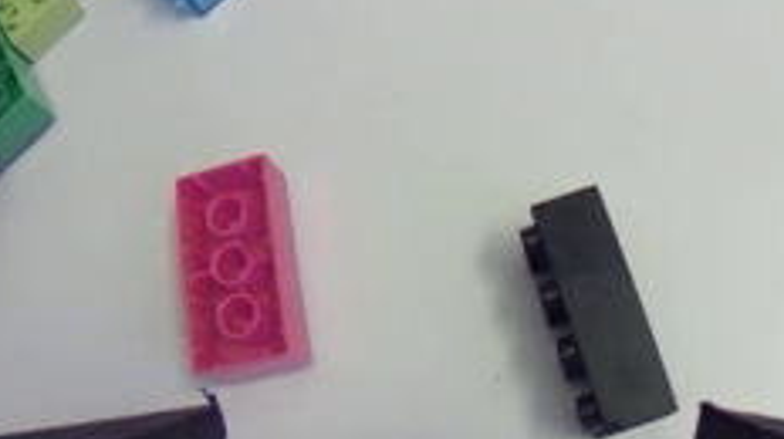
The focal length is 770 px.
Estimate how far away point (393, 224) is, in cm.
23.8
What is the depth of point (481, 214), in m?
0.235
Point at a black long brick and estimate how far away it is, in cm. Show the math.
Pixel: (599, 308)
Endpoints: (555, 196), (632, 427)
Size in the image = √((632 - 555)² + (427 - 196)²) = 243 px
True size ≈ 6.2 cm
Depth = focal length · true size / size in the image = 770 · 6.2 / 243 = 19.6 cm
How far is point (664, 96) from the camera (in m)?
0.240
